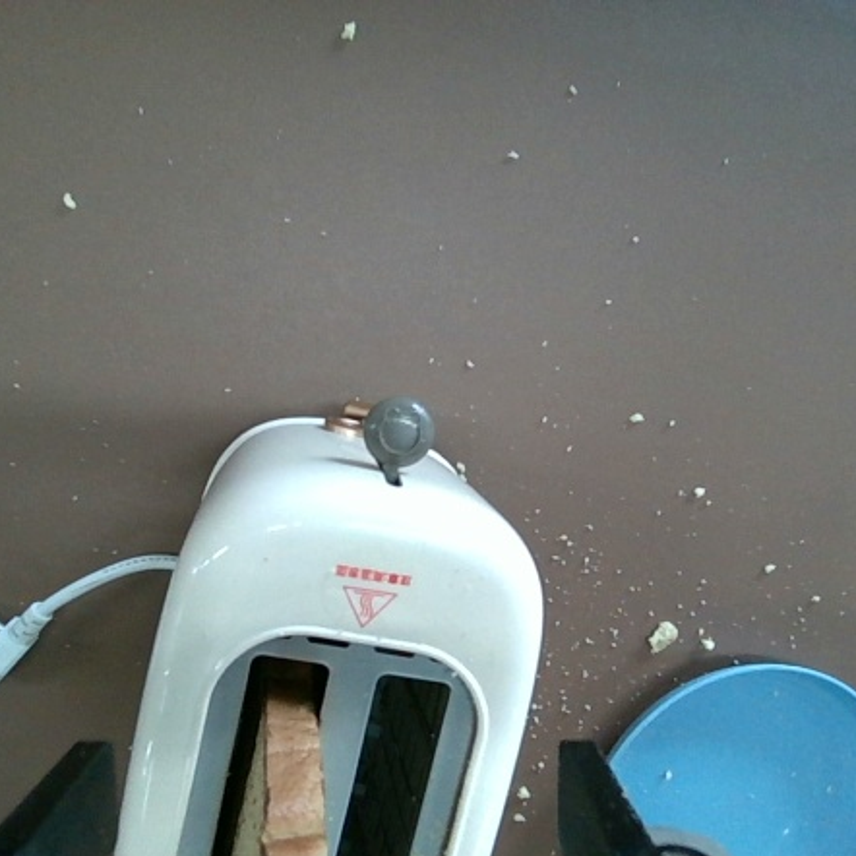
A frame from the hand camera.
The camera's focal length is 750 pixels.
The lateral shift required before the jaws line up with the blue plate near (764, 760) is 237 millimetres to the right.
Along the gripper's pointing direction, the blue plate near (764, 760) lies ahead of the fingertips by 274 millimetres.
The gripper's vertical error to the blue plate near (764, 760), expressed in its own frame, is 135 millimetres down.
